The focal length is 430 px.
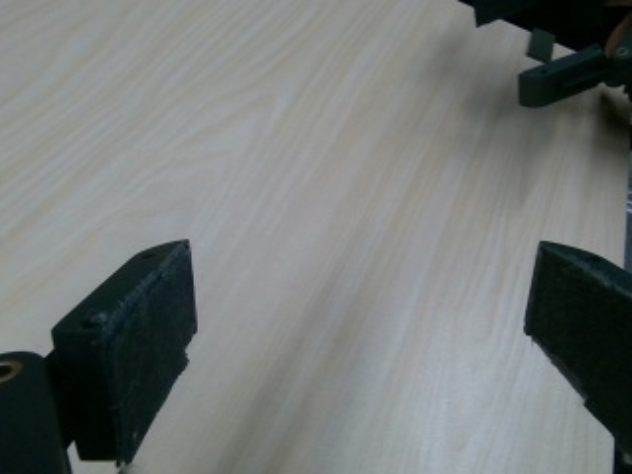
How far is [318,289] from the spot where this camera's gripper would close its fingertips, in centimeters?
9.9

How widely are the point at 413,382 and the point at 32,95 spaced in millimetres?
260

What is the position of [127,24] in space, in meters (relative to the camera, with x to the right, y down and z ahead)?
(-0.130, -0.147, 0.297)

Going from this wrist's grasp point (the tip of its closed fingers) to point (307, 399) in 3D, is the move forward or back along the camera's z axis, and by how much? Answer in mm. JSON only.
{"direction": "forward", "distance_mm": 68}

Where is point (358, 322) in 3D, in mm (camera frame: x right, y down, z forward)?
(20, 41, 204)

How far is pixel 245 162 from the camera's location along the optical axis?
246 millimetres

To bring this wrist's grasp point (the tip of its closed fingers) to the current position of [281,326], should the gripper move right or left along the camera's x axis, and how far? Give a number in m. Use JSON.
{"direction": "left", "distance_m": 0.027}

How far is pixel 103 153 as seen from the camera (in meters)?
0.234

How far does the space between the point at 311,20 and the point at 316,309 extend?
0.242 metres

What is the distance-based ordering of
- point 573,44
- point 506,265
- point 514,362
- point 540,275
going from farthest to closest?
point 573,44, point 506,265, point 514,362, point 540,275

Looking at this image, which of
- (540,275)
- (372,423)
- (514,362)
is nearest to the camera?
(540,275)

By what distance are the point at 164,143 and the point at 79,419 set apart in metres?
0.201

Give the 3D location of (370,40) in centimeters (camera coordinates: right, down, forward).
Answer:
(4.2, -15.3, 33.2)

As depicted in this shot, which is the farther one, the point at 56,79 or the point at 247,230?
the point at 56,79

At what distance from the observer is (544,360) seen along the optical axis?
20.8 cm

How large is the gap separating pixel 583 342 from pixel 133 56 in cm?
29.7

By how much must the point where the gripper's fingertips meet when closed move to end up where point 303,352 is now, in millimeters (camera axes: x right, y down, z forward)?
(-17, 44, 79)

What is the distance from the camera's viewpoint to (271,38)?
314mm

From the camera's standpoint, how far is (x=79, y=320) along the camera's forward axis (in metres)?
0.066

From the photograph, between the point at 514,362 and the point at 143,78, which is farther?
the point at 143,78

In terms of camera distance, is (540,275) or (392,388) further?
(392,388)

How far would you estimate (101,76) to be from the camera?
10.46 inches

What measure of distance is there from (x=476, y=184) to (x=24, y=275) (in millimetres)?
247

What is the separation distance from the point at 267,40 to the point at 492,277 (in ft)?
0.742

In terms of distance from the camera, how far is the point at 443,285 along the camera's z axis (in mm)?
222

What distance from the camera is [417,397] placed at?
18.9cm

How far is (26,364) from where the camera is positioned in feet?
0.211
